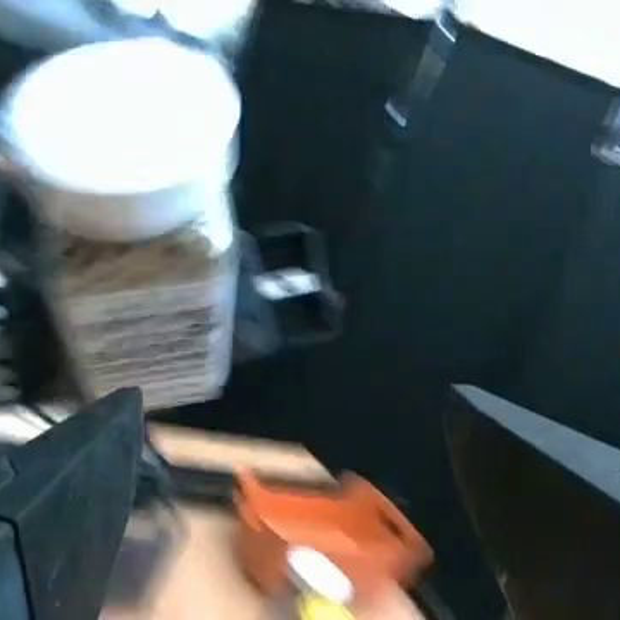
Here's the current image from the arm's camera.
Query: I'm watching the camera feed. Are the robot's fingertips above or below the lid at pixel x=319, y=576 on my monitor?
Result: above
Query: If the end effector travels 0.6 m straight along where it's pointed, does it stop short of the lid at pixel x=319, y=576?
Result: no
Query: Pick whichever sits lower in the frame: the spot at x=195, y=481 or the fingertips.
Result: the spot at x=195, y=481
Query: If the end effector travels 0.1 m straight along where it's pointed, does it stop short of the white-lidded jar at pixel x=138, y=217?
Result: no
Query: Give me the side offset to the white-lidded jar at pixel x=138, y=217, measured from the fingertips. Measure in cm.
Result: left by 4.0 cm
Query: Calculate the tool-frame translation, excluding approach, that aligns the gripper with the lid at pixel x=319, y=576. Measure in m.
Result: right by 0.059 m / down by 0.319 m
